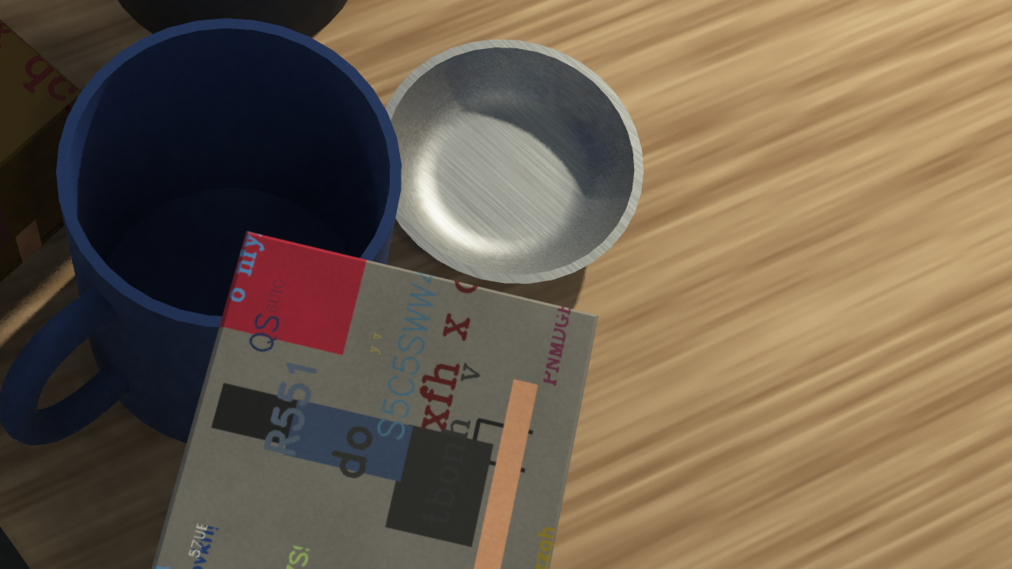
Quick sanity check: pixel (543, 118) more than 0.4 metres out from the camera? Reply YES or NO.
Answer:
YES
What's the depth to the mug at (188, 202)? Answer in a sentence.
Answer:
The camera is 0.574 metres from the mug at (188, 202).
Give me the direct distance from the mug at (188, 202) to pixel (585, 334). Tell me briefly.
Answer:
~0.260 metres
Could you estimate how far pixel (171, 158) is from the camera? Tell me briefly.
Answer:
0.546 metres or so.
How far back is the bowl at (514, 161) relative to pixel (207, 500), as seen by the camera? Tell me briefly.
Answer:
Approximately 0.274 metres.
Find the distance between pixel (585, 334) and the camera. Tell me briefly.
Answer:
Somewhere near 0.343 metres.
